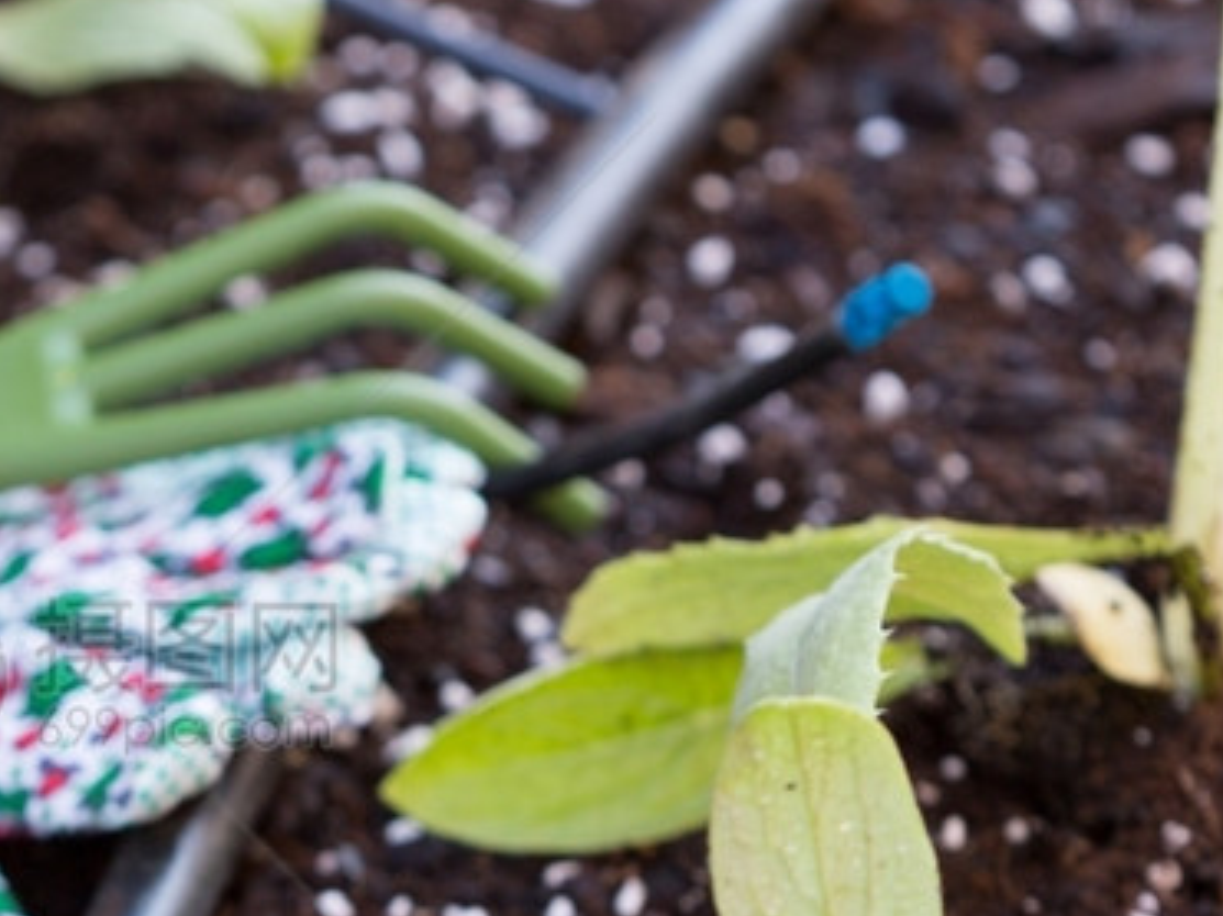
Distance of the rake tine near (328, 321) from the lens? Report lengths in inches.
28 in.

